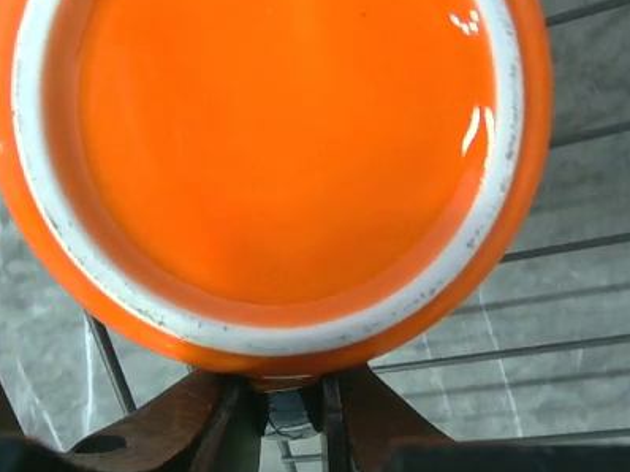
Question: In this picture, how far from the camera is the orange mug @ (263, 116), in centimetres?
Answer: approximately 9.1 centimeters

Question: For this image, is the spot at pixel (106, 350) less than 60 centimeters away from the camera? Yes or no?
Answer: yes

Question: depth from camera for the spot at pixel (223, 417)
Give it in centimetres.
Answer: approximately 8.6 centimeters

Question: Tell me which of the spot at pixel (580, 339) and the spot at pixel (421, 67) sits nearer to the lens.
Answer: the spot at pixel (421, 67)

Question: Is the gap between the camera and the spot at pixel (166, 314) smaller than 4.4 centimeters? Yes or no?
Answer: no

